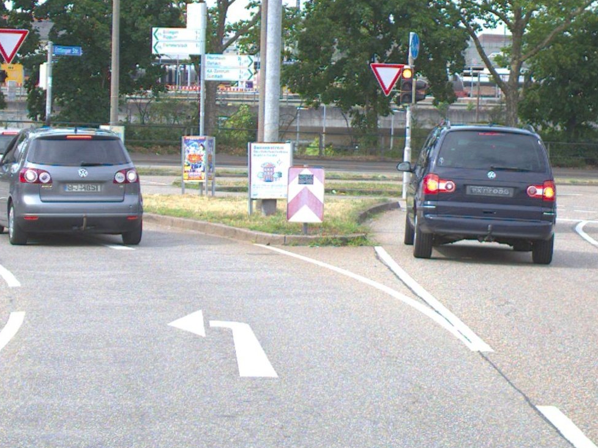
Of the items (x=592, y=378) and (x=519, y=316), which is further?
(x=519, y=316)

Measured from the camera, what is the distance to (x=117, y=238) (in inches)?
1113

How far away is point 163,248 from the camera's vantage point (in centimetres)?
2612

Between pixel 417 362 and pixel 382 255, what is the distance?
1185 centimetres

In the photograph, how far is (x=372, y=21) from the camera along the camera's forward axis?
72813mm

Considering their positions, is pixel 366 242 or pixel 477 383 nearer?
pixel 477 383

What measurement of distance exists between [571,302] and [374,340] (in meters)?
4.74

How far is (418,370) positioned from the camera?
13.7m

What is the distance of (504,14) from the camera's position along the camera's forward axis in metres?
74.5

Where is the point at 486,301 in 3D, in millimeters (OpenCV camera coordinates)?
(1766, 721, 19791)

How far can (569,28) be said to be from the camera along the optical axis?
78133mm

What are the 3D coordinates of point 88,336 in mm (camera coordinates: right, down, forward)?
(-1556, 828, 15488)

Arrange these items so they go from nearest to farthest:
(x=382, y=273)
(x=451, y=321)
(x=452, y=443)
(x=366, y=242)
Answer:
(x=452, y=443), (x=451, y=321), (x=382, y=273), (x=366, y=242)

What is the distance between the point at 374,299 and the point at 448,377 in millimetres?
5975

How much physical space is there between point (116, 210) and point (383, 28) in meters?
50.9

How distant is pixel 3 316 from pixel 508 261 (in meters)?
10.5

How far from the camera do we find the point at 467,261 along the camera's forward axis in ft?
85.3

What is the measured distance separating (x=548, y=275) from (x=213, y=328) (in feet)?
26.8

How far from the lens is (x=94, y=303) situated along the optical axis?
60.4 feet

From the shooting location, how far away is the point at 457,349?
591 inches

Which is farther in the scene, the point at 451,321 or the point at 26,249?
the point at 26,249

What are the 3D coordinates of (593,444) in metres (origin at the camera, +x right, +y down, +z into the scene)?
(1.50, 1.11, 10.73)

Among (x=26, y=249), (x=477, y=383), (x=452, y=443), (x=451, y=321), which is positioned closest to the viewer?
(x=452, y=443)
